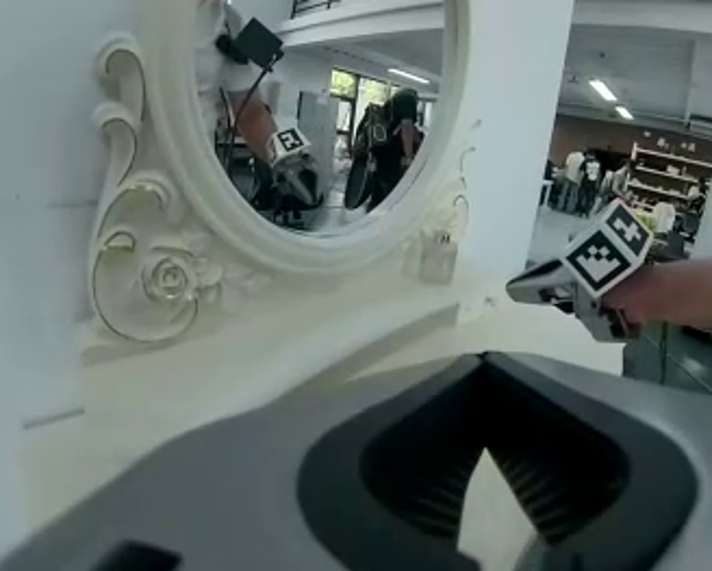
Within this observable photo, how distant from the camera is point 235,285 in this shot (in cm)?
44.9

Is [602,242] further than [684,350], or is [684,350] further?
[684,350]

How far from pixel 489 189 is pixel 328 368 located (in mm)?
606

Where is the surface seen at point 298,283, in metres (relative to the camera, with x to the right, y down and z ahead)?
(-0.084, -0.002, 0.506)

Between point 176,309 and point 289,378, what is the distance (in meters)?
0.155

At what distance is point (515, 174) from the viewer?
0.862 metres

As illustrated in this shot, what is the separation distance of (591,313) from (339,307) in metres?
0.372

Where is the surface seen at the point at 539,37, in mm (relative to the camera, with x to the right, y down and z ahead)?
(498, -719, 666)

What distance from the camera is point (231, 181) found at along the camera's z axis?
386 millimetres

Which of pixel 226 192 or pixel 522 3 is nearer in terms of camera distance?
pixel 226 192

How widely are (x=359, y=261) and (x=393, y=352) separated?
6.80 inches

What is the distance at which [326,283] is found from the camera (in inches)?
21.20

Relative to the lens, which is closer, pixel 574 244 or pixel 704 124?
pixel 574 244

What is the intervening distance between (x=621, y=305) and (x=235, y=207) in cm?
45.8

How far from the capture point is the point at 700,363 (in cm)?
158.0

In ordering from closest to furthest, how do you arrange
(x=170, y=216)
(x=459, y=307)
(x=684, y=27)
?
(x=170, y=216), (x=459, y=307), (x=684, y=27)

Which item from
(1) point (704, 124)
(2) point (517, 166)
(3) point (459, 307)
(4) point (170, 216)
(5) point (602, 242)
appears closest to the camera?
(5) point (602, 242)

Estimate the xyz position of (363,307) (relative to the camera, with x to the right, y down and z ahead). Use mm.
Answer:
(12, 36, 560)

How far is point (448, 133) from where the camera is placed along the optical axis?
56.9 centimetres

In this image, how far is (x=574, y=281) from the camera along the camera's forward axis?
314 millimetres

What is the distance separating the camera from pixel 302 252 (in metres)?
0.486

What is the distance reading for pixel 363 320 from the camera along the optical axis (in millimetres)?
529

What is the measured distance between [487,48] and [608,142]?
5.428m
